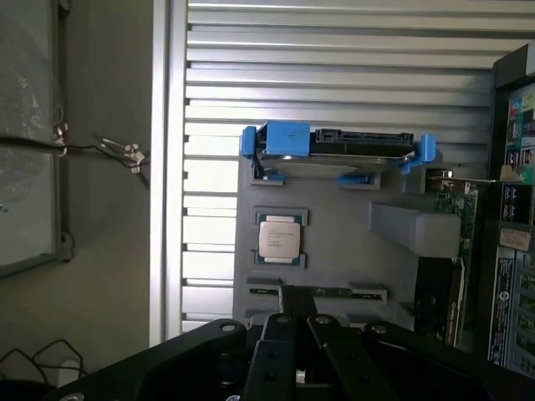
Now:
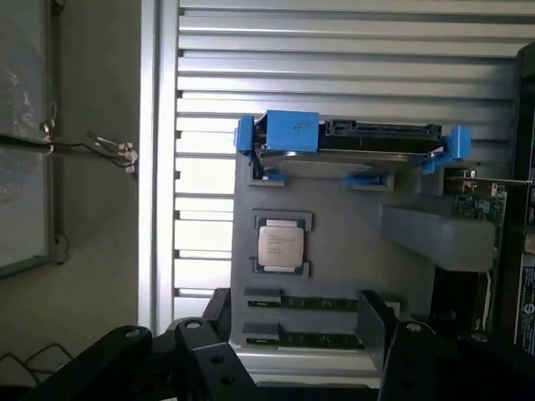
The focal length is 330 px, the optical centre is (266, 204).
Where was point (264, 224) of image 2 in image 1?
[264, 219]
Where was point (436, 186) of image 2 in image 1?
[419, 185]
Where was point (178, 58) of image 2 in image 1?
[186, 69]
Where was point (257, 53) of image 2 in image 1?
[257, 65]
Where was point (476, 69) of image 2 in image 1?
[456, 79]
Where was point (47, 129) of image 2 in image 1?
[60, 132]
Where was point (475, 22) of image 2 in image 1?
[455, 37]
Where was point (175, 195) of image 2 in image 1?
[184, 193]
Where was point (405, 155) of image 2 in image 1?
[383, 159]
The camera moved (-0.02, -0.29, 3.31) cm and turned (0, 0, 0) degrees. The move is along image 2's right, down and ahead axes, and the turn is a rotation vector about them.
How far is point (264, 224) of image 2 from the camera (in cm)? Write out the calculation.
Same point in image 1: (264, 219)
Lens distortion: small
With the camera's turn undone = (264, 219) rotated by (0, 0, 0) degrees = (264, 219)
Parallax in y = 219 − 224 = -5 px, too small to triangulate
Depth by eye ≈ 31.1 cm
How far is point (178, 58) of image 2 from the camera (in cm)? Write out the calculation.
Same point in image 1: (186, 69)
Lens distortion: small
With the camera's turn undone = (186, 69) rotated by (0, 0, 0) degrees = (186, 69)
Parallax in y = 69 − 58 = 11 px
Pixels from centre = 69 − 204 = -135 px
Depth = (focal length × move down − pixels from centre × move ahead) / parallax = (330 × (-0.29) − (-135) × 3.31) / 11 = (-95.7 − (-446.85)) / 11 = 351.15 / 11 = 31.9 cm
